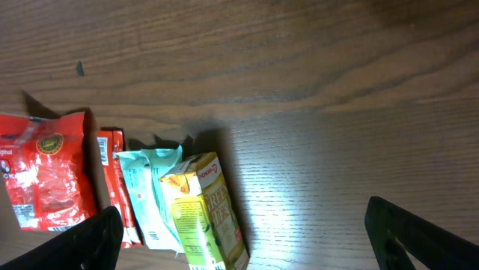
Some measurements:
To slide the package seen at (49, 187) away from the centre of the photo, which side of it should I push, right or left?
right

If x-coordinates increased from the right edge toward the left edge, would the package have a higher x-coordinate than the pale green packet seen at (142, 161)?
yes

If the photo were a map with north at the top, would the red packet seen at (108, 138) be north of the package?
yes

